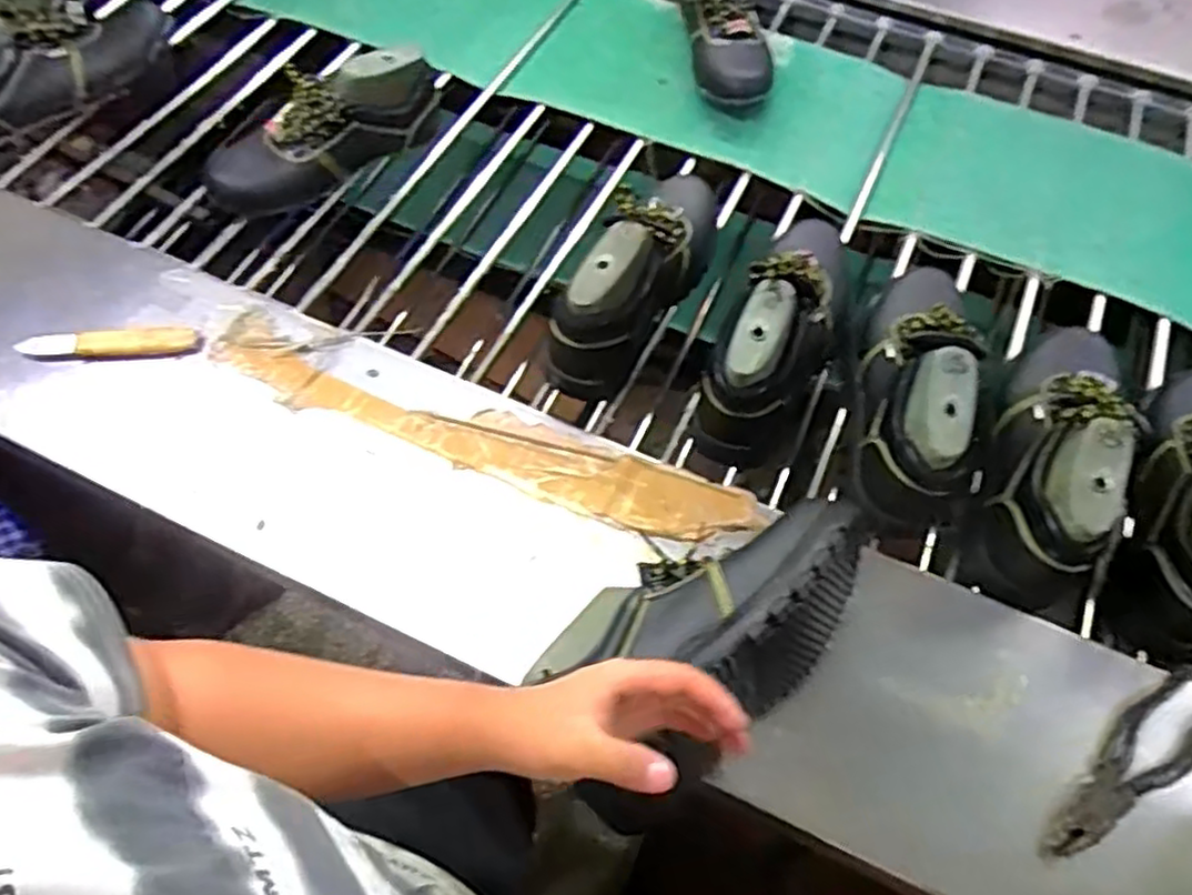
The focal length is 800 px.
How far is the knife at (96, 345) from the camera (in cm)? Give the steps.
Opposite edges: (14, 347), (202, 341)
Physical span across the line of sight ≈ 18.2 cm
Apparent span = √((202 - 14)² + (347 - 341)²) = 188 px
Depth = focal length × physical span / apparent span = 800 × 18.2 / 188 = 77.4 cm
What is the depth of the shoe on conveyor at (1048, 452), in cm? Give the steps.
Opposite edges: (1097, 332), (1018, 608)
Physical span across the line of sight ≈ 25.6 cm
Apparent span = √((1097 - 1018)² + (608 - 332)²) = 287 px
Depth = focal length × physical span / apparent span = 800 × 25.6 / 287 = 71.4 cm
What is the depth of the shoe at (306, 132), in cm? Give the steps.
Opposite edges: (204, 187), (430, 65)
Physical span across the line of sight ≈ 28.7 cm
Apparent span = √((430 - 204)² + (187 - 65)²) = 257 px
Depth = focal length × physical span / apparent span = 800 × 28.7 / 257 = 89.3 cm
